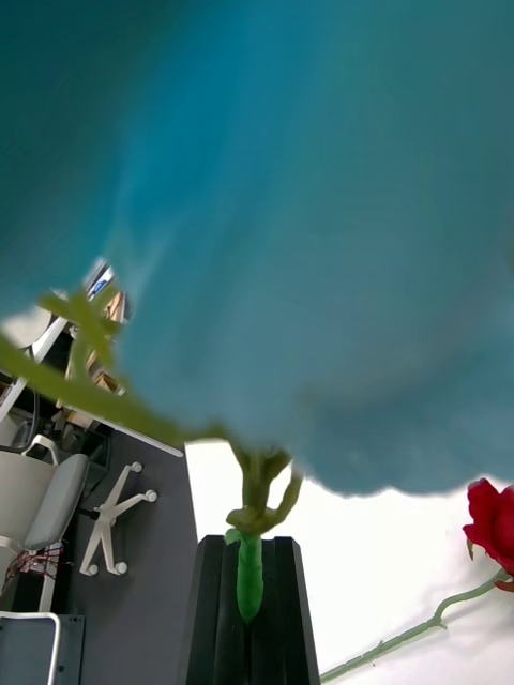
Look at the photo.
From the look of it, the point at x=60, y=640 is 212cm from the camera.
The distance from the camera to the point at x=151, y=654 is 174cm.
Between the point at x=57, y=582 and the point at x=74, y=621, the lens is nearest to the point at x=74, y=621.
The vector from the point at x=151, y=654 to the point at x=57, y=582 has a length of 122cm.
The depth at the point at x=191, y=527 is 197cm.
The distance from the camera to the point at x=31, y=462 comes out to 239cm.
